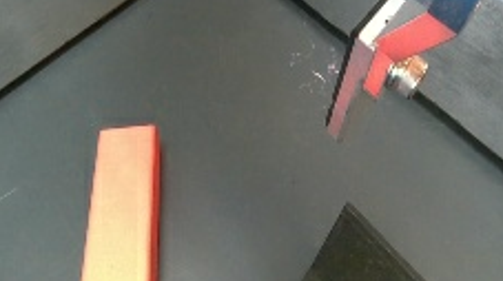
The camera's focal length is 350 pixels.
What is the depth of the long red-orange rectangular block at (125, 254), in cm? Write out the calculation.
Physical size: about 4.2 cm
Edge pixels: (85, 253), (156, 256)
Size in the image = sqrt((156 - 85)^2 + (256 - 253)^2) = 71 px
Distance from the camera = focal length * physical size / size in the image = 350 * 4.2 / 71 = 20.7 cm
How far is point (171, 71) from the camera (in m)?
0.30
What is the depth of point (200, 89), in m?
0.30
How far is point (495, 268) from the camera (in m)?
0.23
